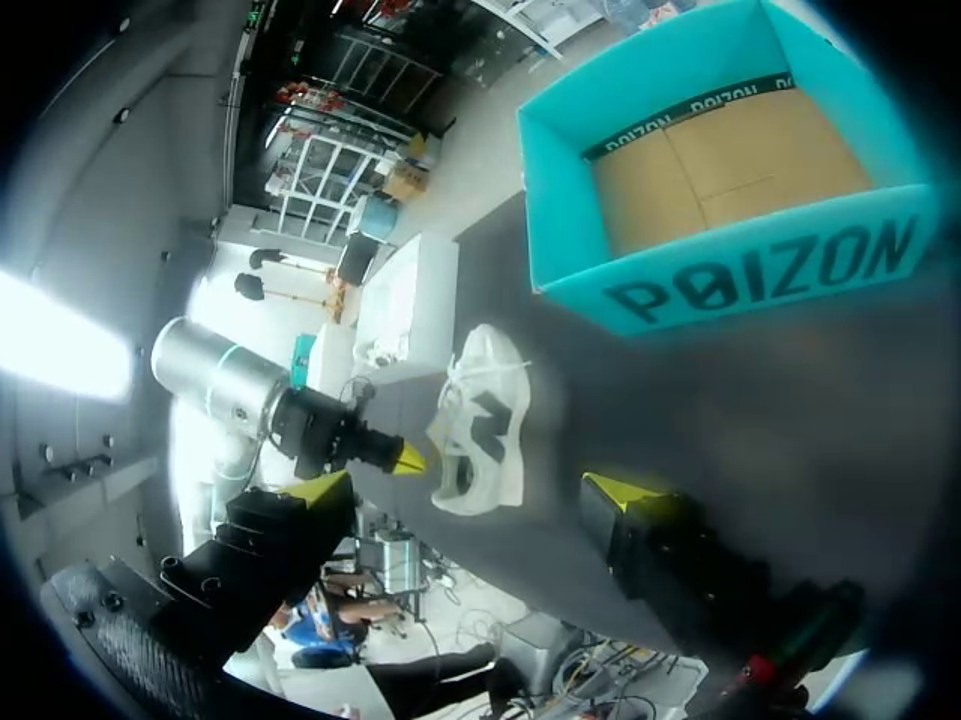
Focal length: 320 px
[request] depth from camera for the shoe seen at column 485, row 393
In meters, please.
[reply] 0.445 meters
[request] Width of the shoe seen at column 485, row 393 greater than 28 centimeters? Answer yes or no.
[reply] no
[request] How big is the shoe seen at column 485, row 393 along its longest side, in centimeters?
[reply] 27.6 centimeters
